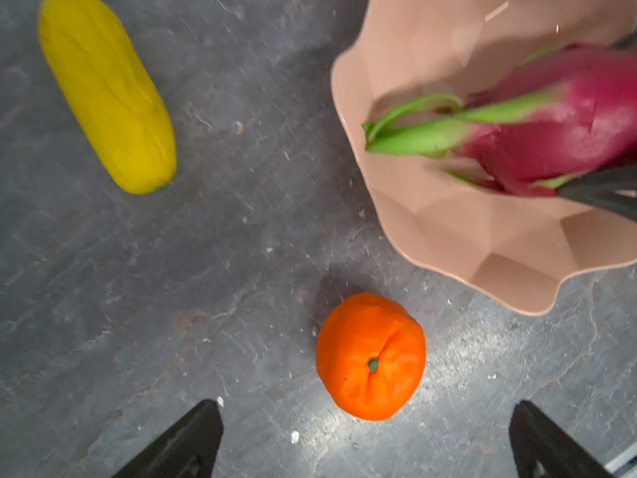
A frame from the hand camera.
[request] Tell me the gap between the fingertips and the fruit bowl seen at (436, 41).
A: 257 millimetres
B: 538 millimetres
[reply] A
[request] How much does the wrist need to advance for the fingertips to be even with the dragon fruit seen at (587, 109)?
A: 108 millimetres
B: 203 millimetres
C: 381 millimetres
[reply] A
[request] Looking down from my wrist, is the yellow fruit seen at (111, 95) off to my left?
A: Yes
B: No
[reply] A
[request] how much do i slide the jaws over and up or down so they're lined up on the dragon fruit seen at (587, 109)
A: 120 millimetres left / 79 millimetres up
B: 120 millimetres right / 79 millimetres up
C: 120 millimetres left / 79 millimetres down
D: 120 millimetres right / 79 millimetres down
[reply] B
